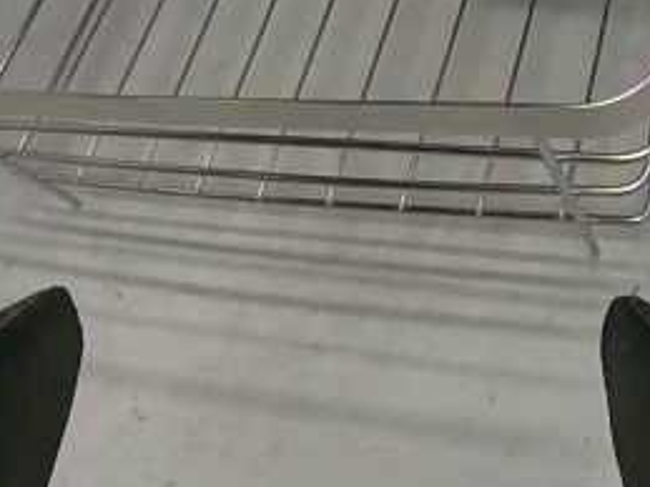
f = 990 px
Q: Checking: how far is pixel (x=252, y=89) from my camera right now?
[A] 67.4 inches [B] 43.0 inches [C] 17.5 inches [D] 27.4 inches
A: C
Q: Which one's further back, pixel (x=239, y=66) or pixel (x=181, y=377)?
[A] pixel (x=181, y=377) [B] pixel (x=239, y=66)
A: B
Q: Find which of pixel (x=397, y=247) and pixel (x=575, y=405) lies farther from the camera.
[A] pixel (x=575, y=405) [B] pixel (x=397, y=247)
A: B
